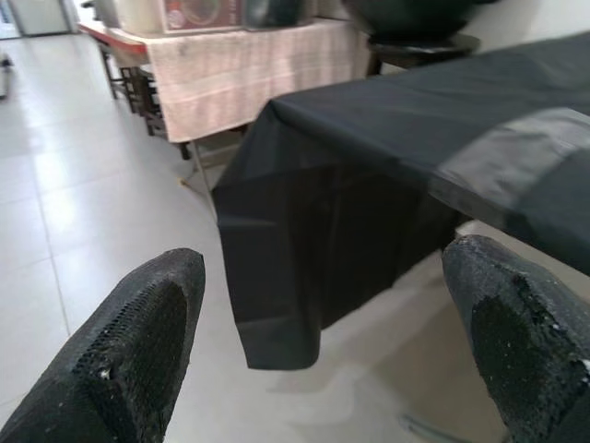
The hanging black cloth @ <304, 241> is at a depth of 53.9 centimeters.
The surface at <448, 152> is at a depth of 29.6 centimeters.
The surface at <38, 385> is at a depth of 6.2 centimeters.
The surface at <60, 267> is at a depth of 122.5 centimeters.
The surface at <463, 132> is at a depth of 32.8 centimeters.
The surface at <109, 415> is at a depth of 6.1 centimeters.
